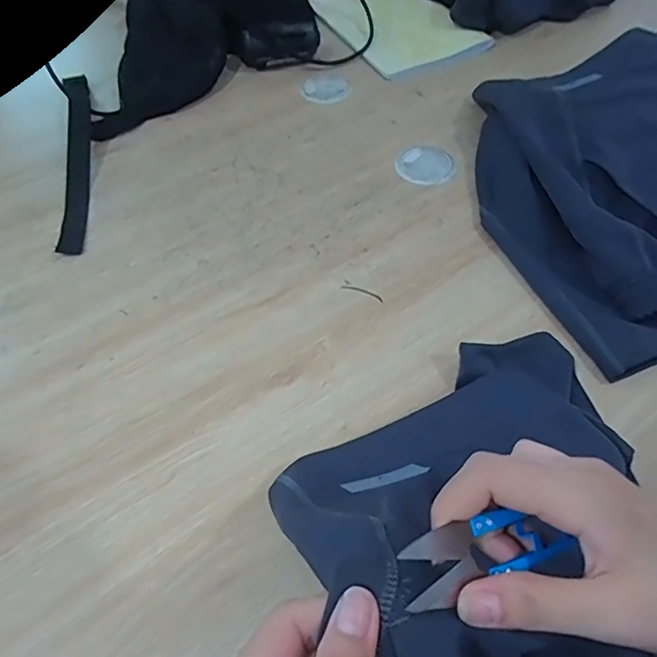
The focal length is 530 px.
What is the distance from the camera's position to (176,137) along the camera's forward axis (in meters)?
0.632

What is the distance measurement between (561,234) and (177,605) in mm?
436

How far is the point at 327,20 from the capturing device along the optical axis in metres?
0.780

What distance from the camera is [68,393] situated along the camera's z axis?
1.413 feet

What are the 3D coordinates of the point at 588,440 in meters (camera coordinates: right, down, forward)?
(0.166, 0.071, 0.335)

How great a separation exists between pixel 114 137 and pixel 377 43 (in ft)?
1.253

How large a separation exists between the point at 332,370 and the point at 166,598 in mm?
201

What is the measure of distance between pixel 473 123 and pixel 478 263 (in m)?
0.229

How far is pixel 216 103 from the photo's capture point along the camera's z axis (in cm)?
66.7

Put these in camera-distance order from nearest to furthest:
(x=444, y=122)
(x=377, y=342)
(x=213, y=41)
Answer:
(x=377, y=342)
(x=444, y=122)
(x=213, y=41)

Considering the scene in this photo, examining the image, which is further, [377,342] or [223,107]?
[223,107]

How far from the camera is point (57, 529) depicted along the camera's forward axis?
0.365 metres

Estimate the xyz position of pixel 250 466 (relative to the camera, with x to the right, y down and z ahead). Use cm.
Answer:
(-5.8, 10.2, 38.8)

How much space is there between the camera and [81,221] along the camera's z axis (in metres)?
0.543

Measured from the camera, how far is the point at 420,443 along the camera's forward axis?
36.3 cm

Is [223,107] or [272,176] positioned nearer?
[272,176]

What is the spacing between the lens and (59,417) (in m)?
0.418

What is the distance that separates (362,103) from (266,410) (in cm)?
43.8

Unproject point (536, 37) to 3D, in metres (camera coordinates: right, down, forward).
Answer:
(0.301, -0.422, 0.764)

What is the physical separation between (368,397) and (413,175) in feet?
0.926

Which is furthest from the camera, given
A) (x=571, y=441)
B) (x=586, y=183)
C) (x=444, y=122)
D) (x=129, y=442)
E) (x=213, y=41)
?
(x=213, y=41)

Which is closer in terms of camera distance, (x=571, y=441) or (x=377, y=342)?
(x=571, y=441)

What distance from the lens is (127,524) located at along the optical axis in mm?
366
